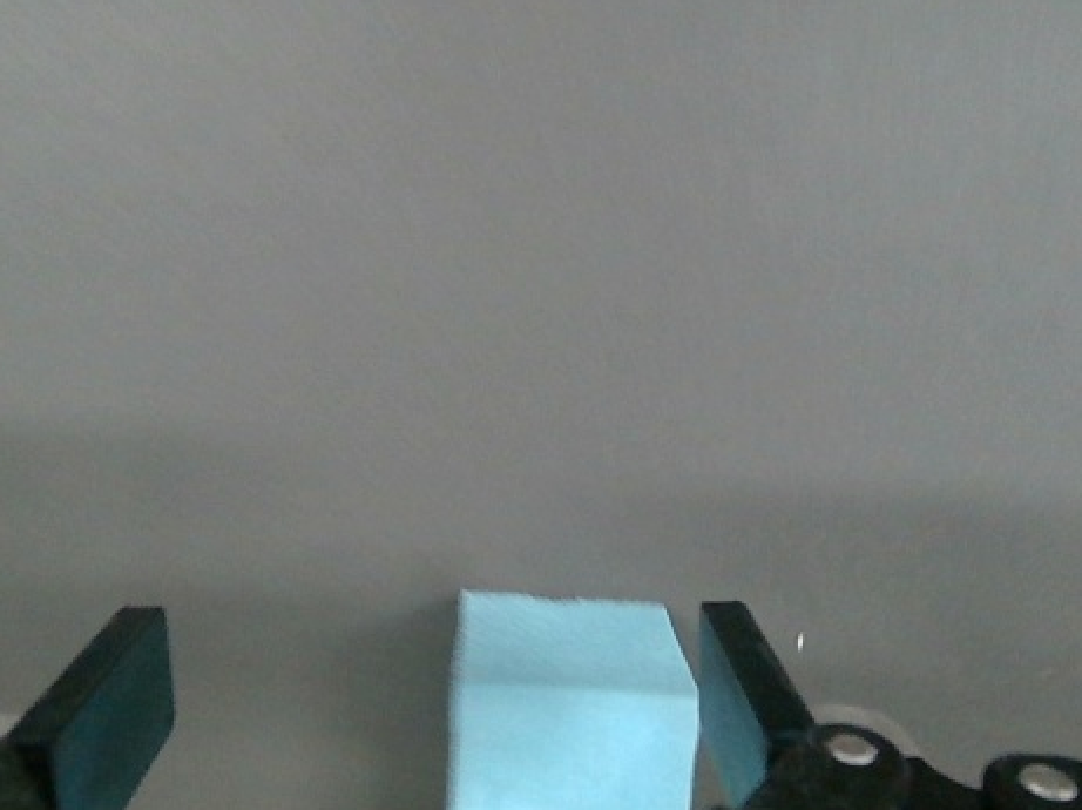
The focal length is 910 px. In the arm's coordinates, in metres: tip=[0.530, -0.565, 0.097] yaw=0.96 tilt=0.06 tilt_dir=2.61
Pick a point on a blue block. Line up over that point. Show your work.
Blue block: at (564, 729)
Going straight down, the gripper lands at: (463, 519)
Offset right in the picture ≈ 0.026 m
Offset up in the picture ≈ -0.041 m
Picture right, in the arm's axes = (cos(yaw), sin(yaw)) = (cos(0.96), sin(0.96)) = (0.574, 0.819)
Picture up, in the arm's axes = (-sin(yaw), cos(yaw)) = (-0.819, 0.574)
Move = offset right × picture right + offset up × picture up = 0.026 × (0.574, 0.819) + (-0.041) × (-0.819, 0.574) = (0.049, -0.002) m
New position = tip + move = (0.530, -0.565) + (0.049, -0.002) = (0.579, -0.567) m
Distance to move = √(0.049² + (-0.002)²) = 0.049 m
Lined up before the move (within 0.02 m)? 0.049 ≥ 0.02, so no
